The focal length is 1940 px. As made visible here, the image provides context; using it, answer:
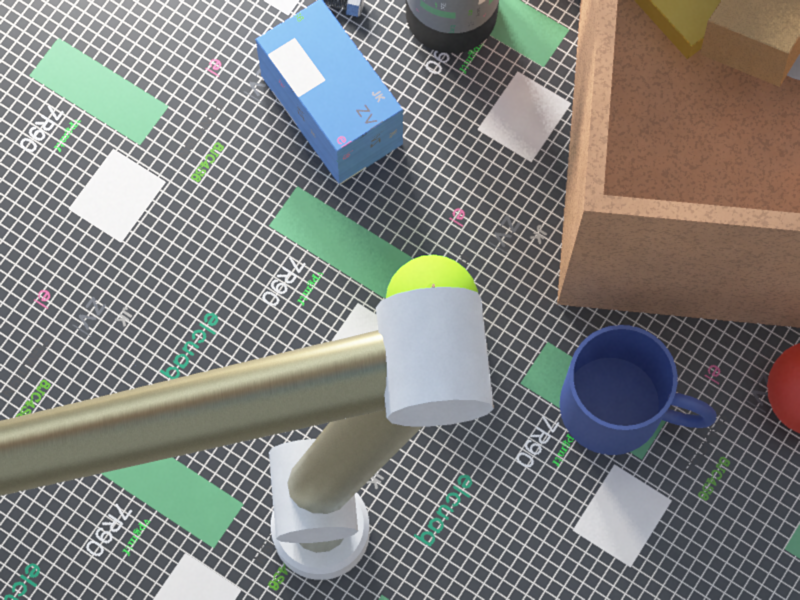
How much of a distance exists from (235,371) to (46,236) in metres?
0.54

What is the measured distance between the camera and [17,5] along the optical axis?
5.253ft

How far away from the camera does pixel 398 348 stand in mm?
1001

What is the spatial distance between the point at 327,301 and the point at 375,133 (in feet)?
0.45

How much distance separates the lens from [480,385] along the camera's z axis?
3.276 feet

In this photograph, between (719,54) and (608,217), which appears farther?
(719,54)

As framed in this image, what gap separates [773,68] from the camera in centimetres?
149.4

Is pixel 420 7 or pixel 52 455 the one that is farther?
pixel 420 7

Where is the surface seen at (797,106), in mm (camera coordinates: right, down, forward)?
(322, -157, 1574)

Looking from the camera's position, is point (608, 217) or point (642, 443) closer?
point (608, 217)

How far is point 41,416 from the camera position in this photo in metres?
1.10

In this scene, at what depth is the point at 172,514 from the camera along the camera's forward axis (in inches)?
58.19

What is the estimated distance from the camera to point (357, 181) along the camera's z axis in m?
1.56

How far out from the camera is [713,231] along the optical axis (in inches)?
52.43

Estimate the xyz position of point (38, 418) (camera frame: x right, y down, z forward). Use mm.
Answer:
(-204, 67, 1098)

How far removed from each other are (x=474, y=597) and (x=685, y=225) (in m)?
0.34

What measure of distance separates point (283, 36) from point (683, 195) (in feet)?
1.12
